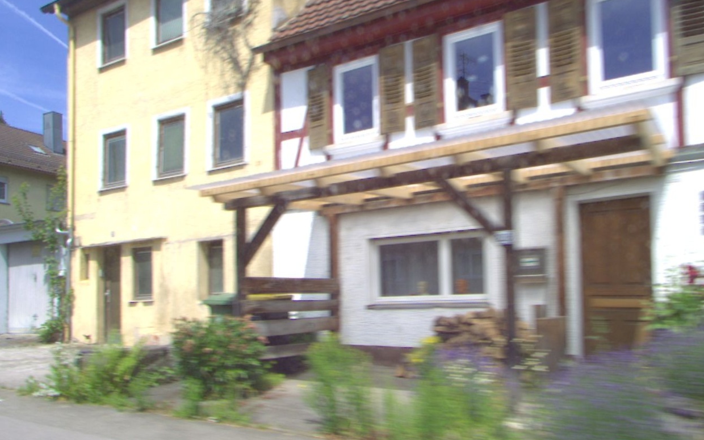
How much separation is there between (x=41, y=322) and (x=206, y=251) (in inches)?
222

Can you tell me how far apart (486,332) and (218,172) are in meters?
5.83

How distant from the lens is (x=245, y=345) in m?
5.99

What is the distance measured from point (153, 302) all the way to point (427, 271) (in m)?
5.51

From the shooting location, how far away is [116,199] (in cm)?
1174

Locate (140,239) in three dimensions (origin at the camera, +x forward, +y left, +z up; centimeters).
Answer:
(1113, 412, -38)

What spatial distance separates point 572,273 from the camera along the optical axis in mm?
6505

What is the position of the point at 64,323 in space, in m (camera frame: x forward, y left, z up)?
(11.98, 6.08, -2.12)

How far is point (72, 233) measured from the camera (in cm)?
1224

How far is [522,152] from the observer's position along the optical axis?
5534 mm

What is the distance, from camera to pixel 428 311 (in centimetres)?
751

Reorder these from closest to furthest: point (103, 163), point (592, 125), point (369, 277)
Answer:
point (592, 125)
point (369, 277)
point (103, 163)

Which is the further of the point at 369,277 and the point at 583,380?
the point at 369,277

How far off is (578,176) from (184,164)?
7285 millimetres

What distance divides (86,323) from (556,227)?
9658mm

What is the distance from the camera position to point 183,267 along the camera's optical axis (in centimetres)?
1023

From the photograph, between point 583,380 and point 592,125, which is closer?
point 592,125

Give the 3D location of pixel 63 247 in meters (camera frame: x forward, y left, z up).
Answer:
(12.42, 6.23, -0.59)

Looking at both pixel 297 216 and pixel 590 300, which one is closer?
pixel 590 300

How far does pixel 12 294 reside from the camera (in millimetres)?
13818

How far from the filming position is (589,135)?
4.54 metres

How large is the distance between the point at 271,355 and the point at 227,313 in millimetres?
965

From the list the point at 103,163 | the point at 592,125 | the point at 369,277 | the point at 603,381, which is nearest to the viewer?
the point at 592,125
